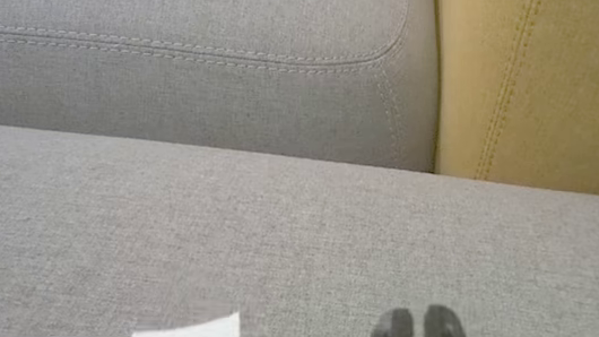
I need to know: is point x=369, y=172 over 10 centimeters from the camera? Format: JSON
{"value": true}

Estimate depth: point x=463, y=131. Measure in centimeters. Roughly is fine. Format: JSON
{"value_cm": 39}

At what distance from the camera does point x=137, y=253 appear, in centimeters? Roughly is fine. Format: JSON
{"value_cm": 21}

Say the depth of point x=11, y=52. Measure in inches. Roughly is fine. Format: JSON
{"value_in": 16}

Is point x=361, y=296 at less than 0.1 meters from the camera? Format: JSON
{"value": false}

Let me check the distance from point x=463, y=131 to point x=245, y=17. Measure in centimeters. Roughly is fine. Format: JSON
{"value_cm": 17}

